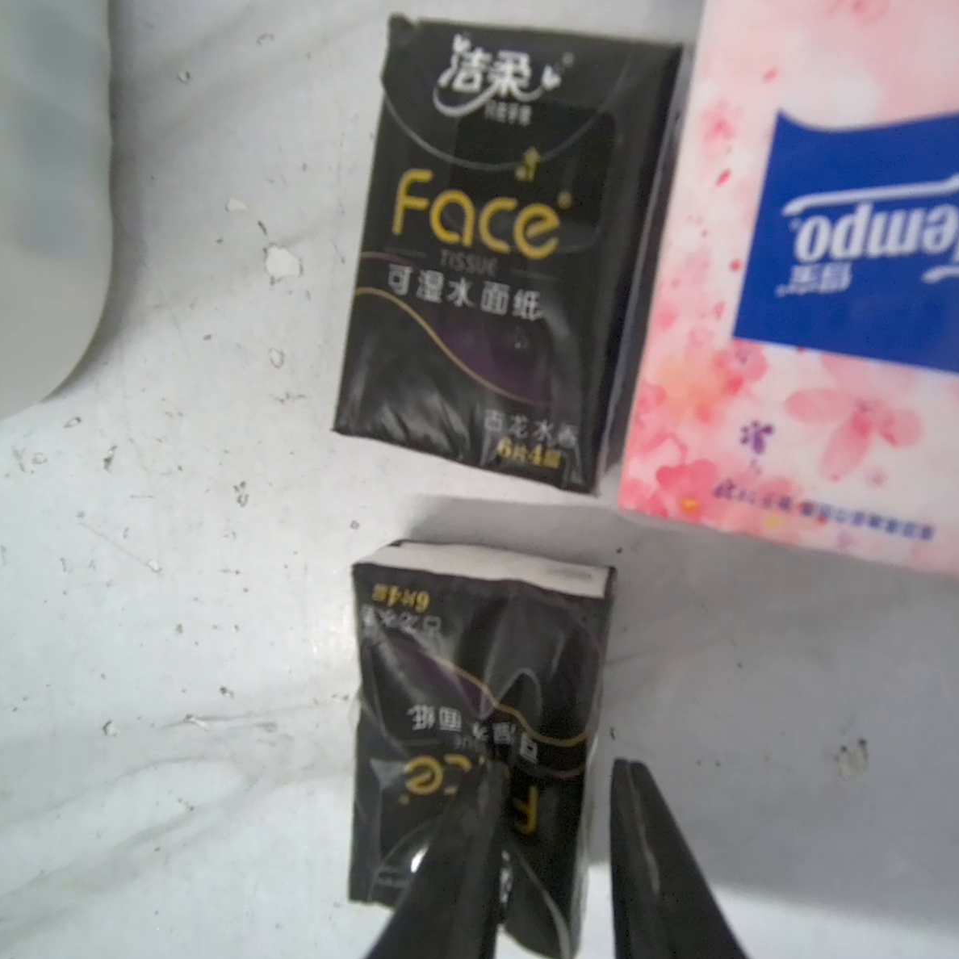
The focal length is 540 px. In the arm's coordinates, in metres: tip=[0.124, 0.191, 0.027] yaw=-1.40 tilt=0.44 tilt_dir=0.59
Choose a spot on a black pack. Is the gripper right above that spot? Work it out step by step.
Black pack: at (475, 672)
Where the gripper would land: (564, 794)
Offset right in the image ≈ -0.015 m
Offset up in the image ≈ 0.022 m
Image right, in the arm's axes = (cos(yaw), sin(yaw)) = (cos(-1.40), sin(-1.40)) = (0.170, -0.985)
Image up, in the arm's axes = (-sin(yaw), cos(yaw)) = (0.985, 0.170)
Move = offset right × image right + offset up × image up = -0.015 × (0.170, -0.985) + 0.022 × (0.985, 0.170) = (0.019, 0.019) m
Target = tip + move = (0.124, 0.191) + (0.019, 0.019) = (0.143, 0.210) m
Length of the move = √(0.019² + 0.019²) = 0.027 m
Lined up (within 0.02 m)? 0.027 ≥ 0.02, so no
